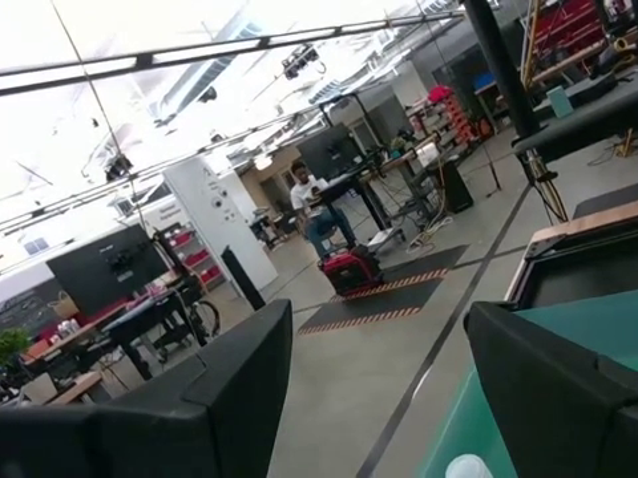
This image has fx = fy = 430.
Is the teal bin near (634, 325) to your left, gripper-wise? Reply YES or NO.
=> NO
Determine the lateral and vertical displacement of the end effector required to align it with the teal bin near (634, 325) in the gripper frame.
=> right by 26.3 cm, down by 15.6 cm
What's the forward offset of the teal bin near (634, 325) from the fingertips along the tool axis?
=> 25.6 cm
